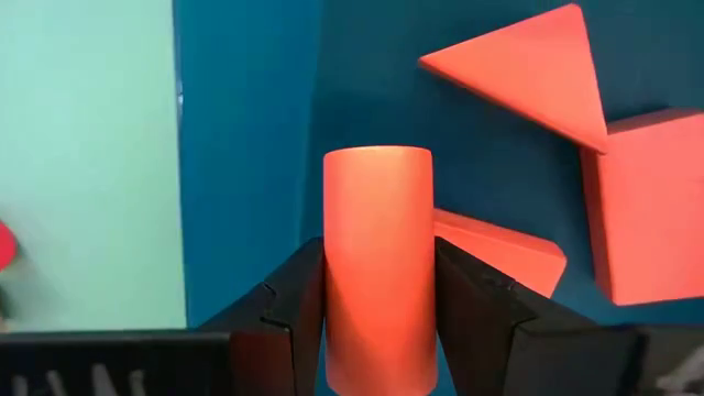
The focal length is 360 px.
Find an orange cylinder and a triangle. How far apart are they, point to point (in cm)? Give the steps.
Orange cylinder: at (376, 259), depth ≈ 8.4 cm
Triangle: at (528, 70), depth ≈ 9.6 cm
Gap in the image plane ≈ 6.4 cm
Depth gap = 9.6 - 8.4 = 1.2 cm
Distance = √(gap in the image plane² + depth gap²) = √(6.4² + 1.2²) = 6.5 cm
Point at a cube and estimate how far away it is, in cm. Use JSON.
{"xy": [649, 209], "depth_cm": 11.3}
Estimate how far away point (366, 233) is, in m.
0.085
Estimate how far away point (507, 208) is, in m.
0.139
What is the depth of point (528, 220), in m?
0.139
